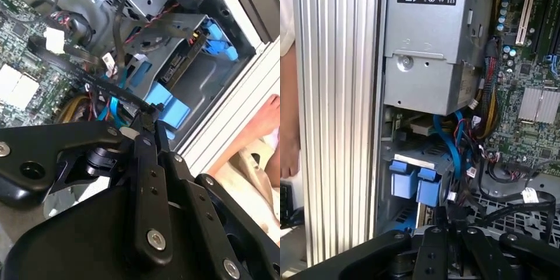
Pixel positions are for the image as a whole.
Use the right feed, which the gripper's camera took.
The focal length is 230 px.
With pixel (409, 176) set to zero depth, pixel (315, 24) sits at 18.6 cm.
The distance between the lens and the disk near (405, 183) is 24.3 cm.
Pixel (301, 224) sits 67.0 cm from the camera.
From the lens, pixel (505, 82) is about 30.4 cm away.
Seen from the camera, of pixel (510, 17) and pixel (375, 178) the further one is pixel (510, 17).
The distance between the lens and pixel (287, 255) is 58.3 cm.
